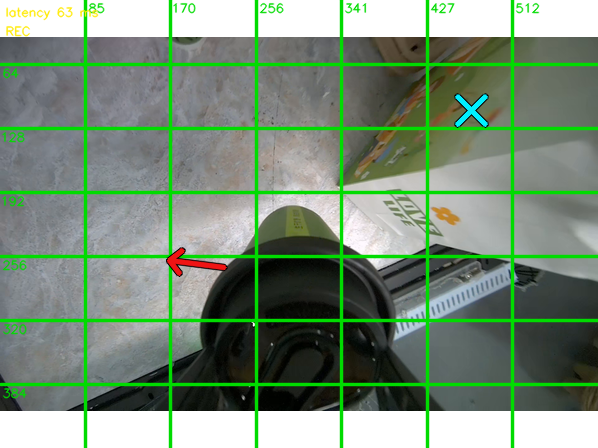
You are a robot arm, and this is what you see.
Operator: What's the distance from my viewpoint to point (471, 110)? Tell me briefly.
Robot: Around 165 mm.
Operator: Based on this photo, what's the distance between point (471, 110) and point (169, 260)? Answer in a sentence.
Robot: They're about 387 mm apart.
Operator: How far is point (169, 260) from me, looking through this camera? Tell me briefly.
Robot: Around 318 mm.
